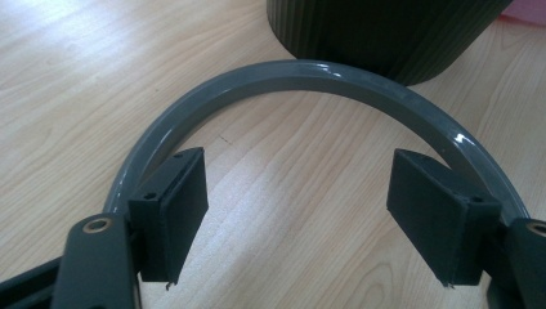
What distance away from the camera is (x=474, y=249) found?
70mm

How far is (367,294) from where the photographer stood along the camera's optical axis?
16.2 centimetres

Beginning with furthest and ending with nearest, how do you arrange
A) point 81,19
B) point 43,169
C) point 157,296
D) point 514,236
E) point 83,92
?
1. point 81,19
2. point 83,92
3. point 43,169
4. point 157,296
5. point 514,236

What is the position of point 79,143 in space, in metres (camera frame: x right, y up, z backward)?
(-0.138, 0.008, -0.198)

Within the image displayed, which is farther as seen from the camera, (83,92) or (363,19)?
(83,92)

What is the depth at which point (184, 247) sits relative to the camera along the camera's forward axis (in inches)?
3.24

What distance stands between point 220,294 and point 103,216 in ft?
0.356

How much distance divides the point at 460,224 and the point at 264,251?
4.77 inches

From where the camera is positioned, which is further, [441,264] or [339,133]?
[339,133]

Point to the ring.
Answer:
(322, 72)

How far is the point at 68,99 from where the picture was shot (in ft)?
0.704

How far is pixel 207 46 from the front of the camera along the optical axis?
250mm

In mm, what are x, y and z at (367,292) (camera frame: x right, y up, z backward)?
(55, -81, -162)

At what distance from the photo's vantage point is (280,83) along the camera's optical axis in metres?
0.221

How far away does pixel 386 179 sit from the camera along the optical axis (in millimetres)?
198

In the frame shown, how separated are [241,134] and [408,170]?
0.450 ft

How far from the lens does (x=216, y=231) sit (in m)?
0.175

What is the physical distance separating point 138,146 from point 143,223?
0.403 feet
